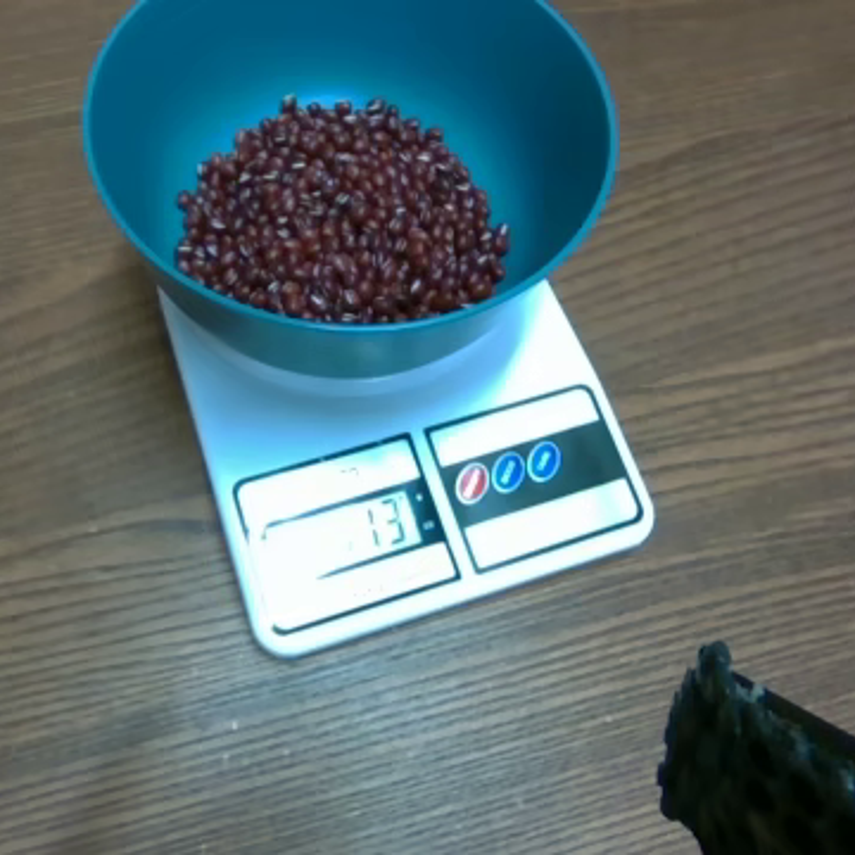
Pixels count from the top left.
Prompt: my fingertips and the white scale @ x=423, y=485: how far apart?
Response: approximately 18.7 cm

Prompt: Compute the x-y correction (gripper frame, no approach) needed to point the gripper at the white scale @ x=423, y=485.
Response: 3.8 cm right, 6.8 cm down

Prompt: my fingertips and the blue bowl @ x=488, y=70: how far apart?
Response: approximately 26.6 cm

